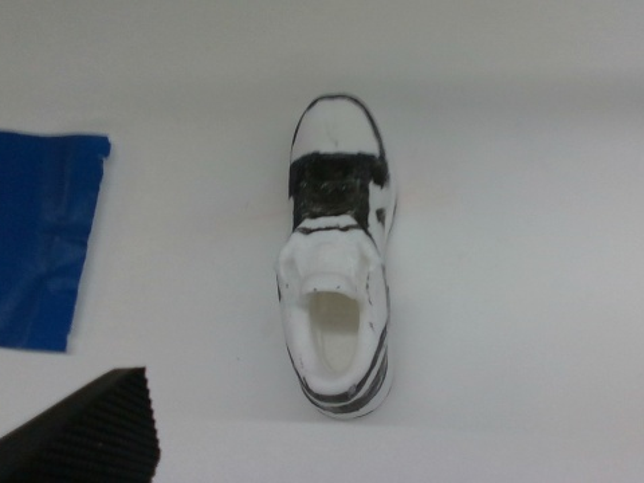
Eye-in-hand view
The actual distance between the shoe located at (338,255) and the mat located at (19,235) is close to 21.3 cm.
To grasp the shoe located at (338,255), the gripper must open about 4.6 cm.
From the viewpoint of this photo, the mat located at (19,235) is 35.2 cm away.
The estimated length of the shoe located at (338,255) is 16.5 cm.
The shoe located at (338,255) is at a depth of 25.8 cm.
